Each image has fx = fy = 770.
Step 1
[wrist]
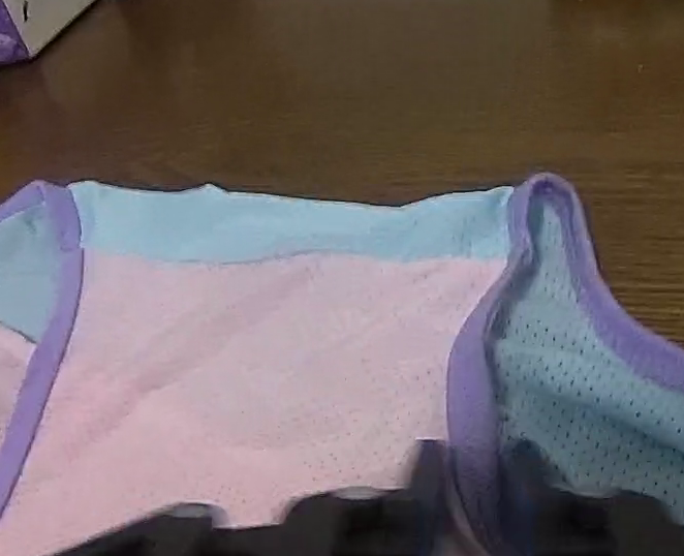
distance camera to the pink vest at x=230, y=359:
8.7 inches
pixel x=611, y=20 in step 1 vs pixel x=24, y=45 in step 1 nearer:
Pixel x=611, y=20 in step 1
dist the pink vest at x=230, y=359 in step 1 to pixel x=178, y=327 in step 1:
1.1 inches
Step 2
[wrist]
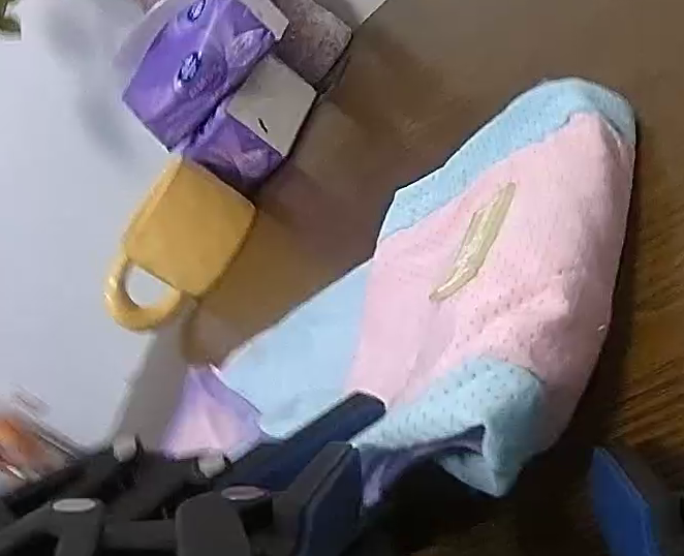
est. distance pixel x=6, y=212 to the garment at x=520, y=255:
46.9 inches
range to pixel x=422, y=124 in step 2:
16.6 inches
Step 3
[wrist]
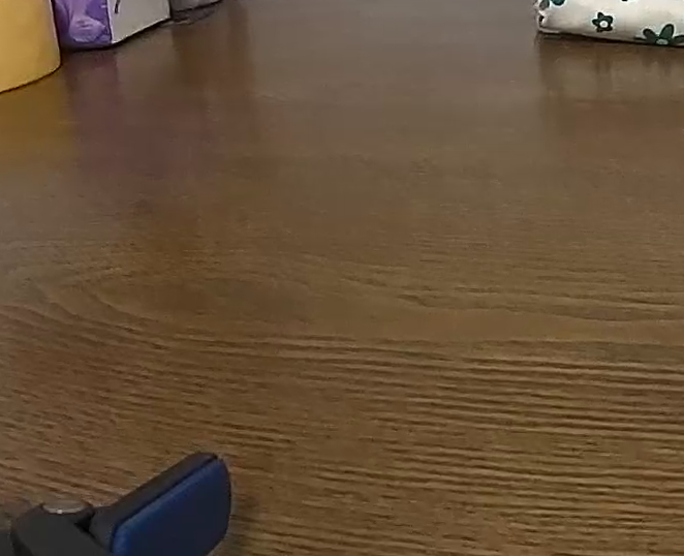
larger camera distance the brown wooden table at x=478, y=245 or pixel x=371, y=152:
Pixel x=371, y=152
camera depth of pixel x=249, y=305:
10.0 inches
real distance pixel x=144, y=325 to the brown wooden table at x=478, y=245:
4.7 inches
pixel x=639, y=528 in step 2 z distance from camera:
3.7 inches
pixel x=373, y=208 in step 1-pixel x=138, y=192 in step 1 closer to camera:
Pixel x=373, y=208 in step 1
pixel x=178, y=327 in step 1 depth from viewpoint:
9.4 inches
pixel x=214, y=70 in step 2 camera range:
24.1 inches
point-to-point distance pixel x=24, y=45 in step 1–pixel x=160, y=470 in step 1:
15.5 inches
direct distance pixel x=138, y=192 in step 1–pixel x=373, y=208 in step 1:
4.3 inches
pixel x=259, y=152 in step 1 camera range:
12.0 inches
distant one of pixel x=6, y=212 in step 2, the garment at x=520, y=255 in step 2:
Pixel x=6, y=212 in step 2
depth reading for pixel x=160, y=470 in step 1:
8.0 inches
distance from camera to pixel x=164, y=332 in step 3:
9.6 inches
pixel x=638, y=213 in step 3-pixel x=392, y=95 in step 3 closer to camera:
Pixel x=638, y=213 in step 3
